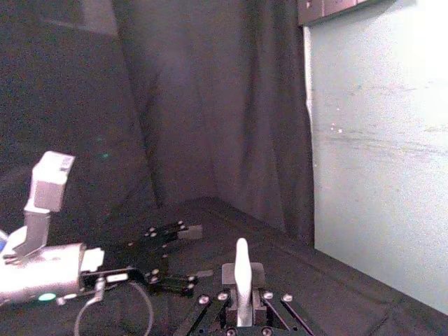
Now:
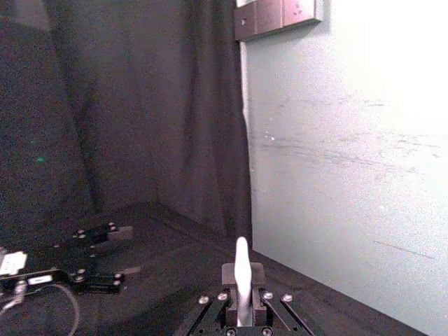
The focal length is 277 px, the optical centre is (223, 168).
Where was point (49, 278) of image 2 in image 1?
[125, 276]
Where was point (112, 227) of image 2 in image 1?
[181, 226]
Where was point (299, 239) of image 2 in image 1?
[370, 241]
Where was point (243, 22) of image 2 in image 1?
[308, 4]
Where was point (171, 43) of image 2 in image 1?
[230, 34]
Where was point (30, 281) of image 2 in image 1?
[108, 278]
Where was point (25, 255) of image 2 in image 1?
[103, 252]
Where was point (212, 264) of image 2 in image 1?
[280, 267]
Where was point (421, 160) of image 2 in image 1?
out of view
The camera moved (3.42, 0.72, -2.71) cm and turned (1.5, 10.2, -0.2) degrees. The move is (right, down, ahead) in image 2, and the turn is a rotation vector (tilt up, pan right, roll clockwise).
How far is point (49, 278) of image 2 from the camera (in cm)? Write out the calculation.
Match in image 1: (125, 276)
Lens distortion: small
Corrected for the turn = (125, 276) rotated by (-1.5, -10.2, 0.2) degrees = (63, 294)
Shift in y = 294 − 278 = 16 px
Pixels from centre = 294 − 168 = 126 px
Depth = (focal length × move down − pixels from centre × move ahead) / shift = (277 × 0.72 − 126 × (-2.71)) / 16 = (199.44 − (-341.46)) / 16 = 540.9 / 16 = 33.8 cm
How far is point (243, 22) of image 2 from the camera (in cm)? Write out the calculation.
Match in image 1: (308, 4)
Lens distortion: small
Corrected for the turn = (308, 4) rotated by (-1.5, -10.2, 0.2) degrees = (256, 20)
Shift in x = 256 − 243 = 13 px
Pixels from centre = 256 − 223 = 33 px
Depth = (focal length × move right − pixels from centre × move ahead) / shift = (277 × 3.42 − 33 × (-2.71)) / 13 = (947.34 − (-89.43)) / 13 = 1036.77 / 13 = 79.8 cm
